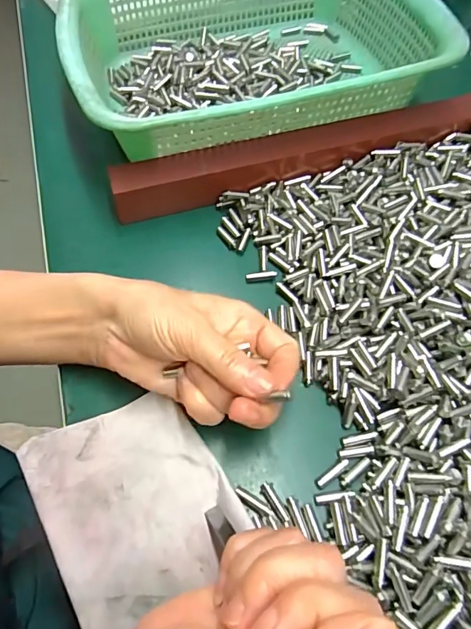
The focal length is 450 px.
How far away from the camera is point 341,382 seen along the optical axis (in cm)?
27.9

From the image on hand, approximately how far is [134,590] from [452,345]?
21.4 cm

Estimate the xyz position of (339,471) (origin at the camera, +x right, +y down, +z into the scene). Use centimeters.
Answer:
(5.6, 8.4, 26.2)

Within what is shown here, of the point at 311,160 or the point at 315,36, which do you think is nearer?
the point at 311,160

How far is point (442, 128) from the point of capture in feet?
1.174

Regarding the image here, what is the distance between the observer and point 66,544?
0.792 ft

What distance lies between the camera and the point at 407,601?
230 millimetres

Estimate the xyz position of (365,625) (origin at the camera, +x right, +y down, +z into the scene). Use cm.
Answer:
(3.7, 9.0, 14.6)

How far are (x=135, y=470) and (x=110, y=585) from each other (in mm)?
52

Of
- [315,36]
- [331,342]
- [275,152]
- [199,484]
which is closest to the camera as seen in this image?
[199,484]

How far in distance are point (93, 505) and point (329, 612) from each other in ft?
0.466

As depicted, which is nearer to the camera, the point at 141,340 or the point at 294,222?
the point at 141,340

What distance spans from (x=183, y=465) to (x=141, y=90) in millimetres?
312

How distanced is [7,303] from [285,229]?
195 mm

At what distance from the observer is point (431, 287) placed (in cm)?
29.6

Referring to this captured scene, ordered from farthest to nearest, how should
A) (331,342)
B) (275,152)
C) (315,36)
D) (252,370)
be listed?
(315,36)
(275,152)
(331,342)
(252,370)

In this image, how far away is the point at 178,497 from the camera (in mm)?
254

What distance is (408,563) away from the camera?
0.233 meters

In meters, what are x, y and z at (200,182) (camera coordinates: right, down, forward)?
(-0.026, -0.097, 0.320)

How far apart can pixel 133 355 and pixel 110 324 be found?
2.2 centimetres

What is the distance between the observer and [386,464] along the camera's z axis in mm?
260

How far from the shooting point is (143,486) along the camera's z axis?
0.256m

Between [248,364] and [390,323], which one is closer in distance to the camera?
[248,364]
